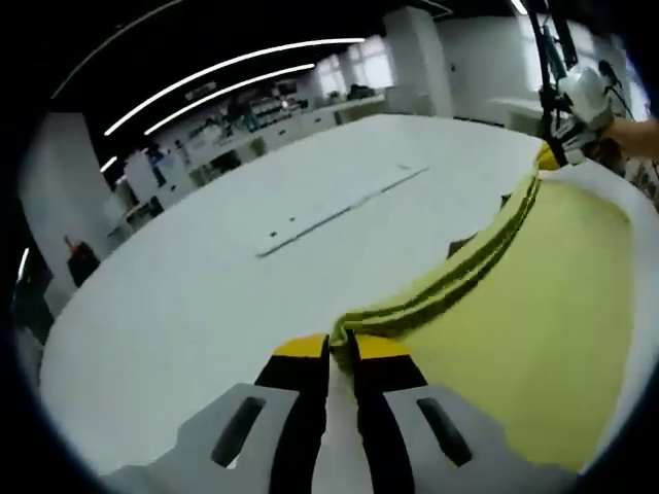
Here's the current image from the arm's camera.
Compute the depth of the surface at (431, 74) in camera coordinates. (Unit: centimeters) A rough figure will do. 284cm
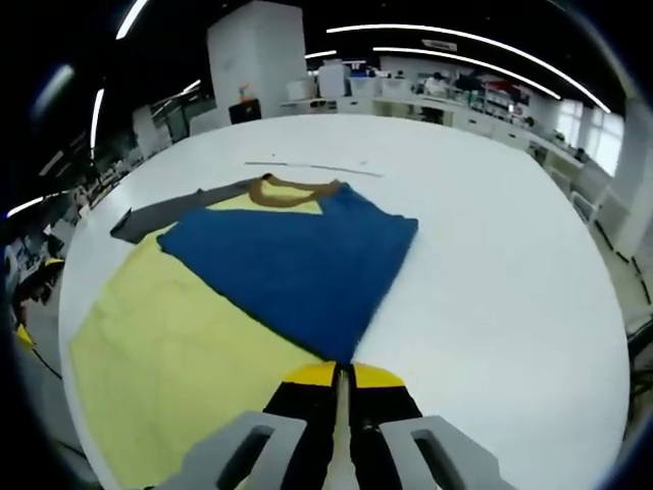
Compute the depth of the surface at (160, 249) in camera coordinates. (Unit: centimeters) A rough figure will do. 21cm
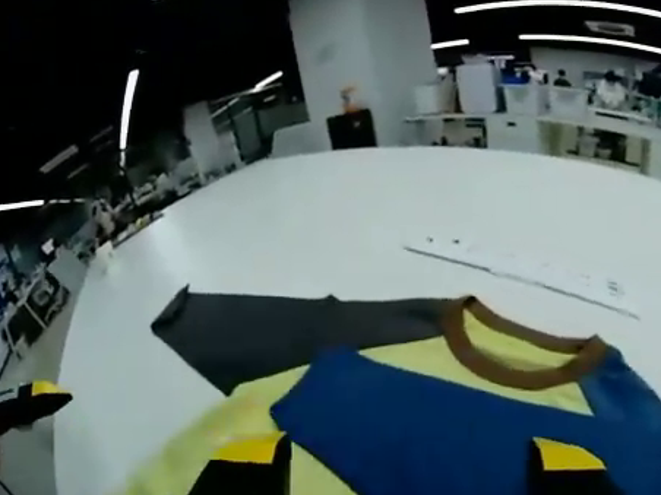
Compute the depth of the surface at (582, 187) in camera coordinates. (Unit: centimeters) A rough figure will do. 44cm
